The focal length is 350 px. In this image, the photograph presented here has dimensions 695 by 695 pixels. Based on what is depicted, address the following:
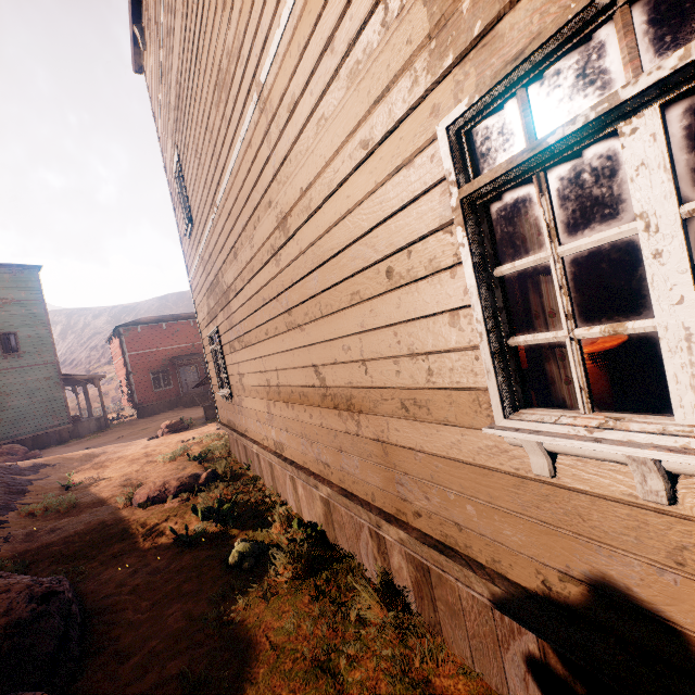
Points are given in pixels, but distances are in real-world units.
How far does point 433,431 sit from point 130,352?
2949cm

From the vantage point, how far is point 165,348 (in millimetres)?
27828

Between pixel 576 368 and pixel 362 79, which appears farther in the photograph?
pixel 362 79

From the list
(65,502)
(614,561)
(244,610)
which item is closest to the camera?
(614,561)

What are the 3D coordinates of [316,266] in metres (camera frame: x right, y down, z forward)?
(-0.27, -0.71, 3.04)

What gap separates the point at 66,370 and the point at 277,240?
2932 inches

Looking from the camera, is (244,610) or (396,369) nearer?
(396,369)

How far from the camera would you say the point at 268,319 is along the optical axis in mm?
4422

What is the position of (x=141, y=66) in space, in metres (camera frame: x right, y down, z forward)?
(-5.72, -7.81, 9.66)

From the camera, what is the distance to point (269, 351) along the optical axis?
4637mm

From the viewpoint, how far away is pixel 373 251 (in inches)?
91.4

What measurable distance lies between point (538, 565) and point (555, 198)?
9.66 metres

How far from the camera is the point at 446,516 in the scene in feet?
7.14

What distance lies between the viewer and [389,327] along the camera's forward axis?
2346 millimetres

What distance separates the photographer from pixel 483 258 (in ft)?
5.42

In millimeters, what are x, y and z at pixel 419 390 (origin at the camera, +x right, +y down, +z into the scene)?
(457, 271, 2199)

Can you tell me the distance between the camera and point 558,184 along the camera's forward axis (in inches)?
306

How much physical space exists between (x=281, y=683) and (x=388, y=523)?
4.81ft

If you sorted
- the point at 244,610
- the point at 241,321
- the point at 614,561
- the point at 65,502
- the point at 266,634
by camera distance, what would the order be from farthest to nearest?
the point at 65,502, the point at 241,321, the point at 244,610, the point at 266,634, the point at 614,561

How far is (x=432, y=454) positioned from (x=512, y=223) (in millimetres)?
1389

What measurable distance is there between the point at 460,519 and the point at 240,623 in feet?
8.77

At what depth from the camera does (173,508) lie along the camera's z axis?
666 cm

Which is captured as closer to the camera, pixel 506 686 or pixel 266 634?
pixel 506 686
